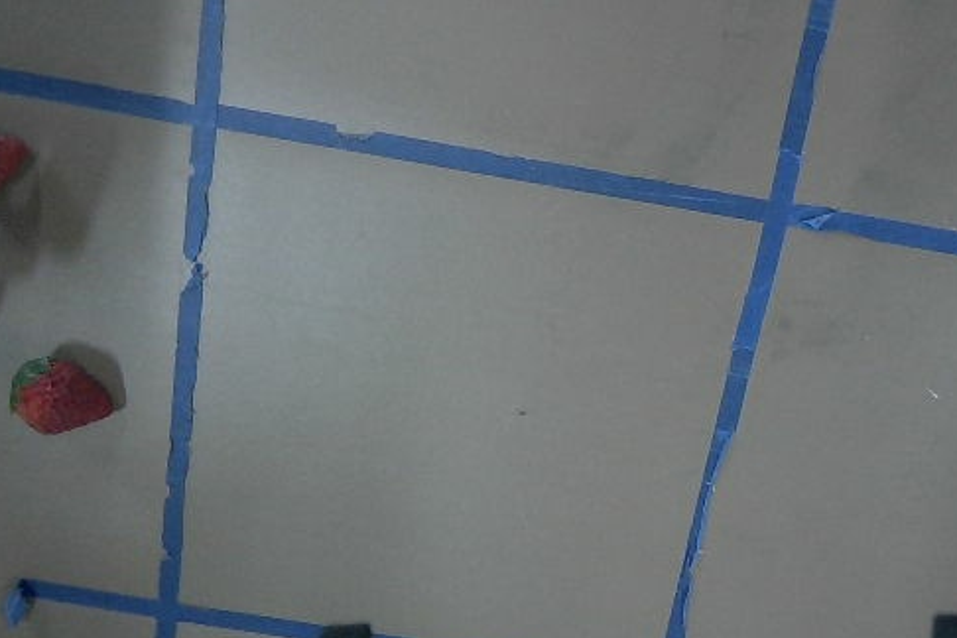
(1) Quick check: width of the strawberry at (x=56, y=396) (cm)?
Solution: ~4cm
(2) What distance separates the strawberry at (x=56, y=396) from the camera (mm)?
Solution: ~382mm
